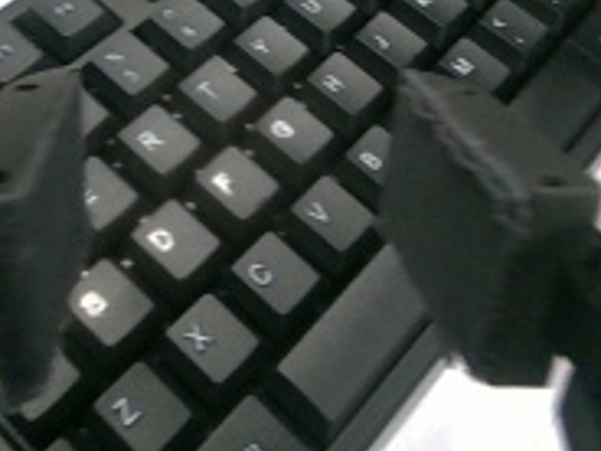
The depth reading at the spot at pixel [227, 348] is fourteen centimetres.
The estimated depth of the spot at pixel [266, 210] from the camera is fifteen centimetres.
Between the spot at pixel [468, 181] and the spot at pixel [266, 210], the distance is seven centimetres.
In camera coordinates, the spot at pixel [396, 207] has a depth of eleven centimetres.
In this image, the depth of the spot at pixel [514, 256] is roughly eight centimetres.
